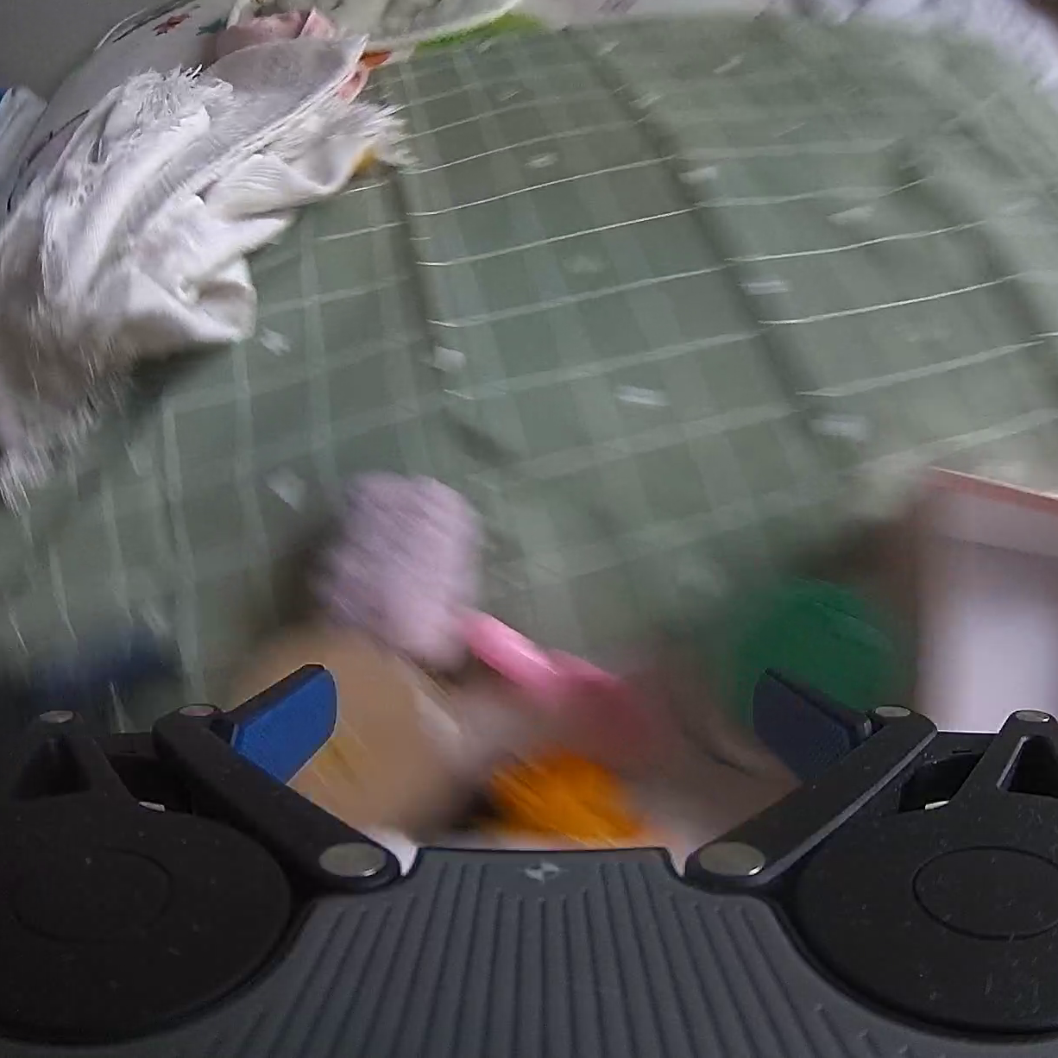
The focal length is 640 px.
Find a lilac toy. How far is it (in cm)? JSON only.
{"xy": [403, 567], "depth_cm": 29.4}
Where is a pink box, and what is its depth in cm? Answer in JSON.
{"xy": [1052, 593], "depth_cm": 29.7}
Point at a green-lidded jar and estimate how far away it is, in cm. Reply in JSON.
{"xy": [810, 636], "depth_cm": 22.9}
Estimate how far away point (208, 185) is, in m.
0.339
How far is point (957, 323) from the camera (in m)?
0.355
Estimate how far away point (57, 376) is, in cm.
31.9
